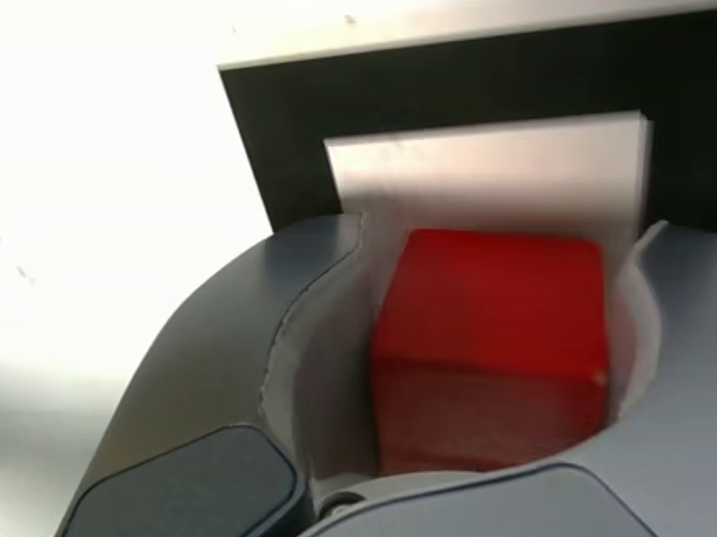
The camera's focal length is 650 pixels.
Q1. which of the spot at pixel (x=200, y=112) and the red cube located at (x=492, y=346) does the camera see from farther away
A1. The spot at pixel (x=200, y=112)

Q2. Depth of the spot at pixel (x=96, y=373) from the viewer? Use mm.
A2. 200mm

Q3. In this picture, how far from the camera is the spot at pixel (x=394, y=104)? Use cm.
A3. 12.4cm

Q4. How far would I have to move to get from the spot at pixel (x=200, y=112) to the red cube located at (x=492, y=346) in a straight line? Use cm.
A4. 7.6cm

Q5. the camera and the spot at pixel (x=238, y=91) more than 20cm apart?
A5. No

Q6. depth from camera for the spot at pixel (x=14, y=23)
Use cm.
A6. 13.0cm

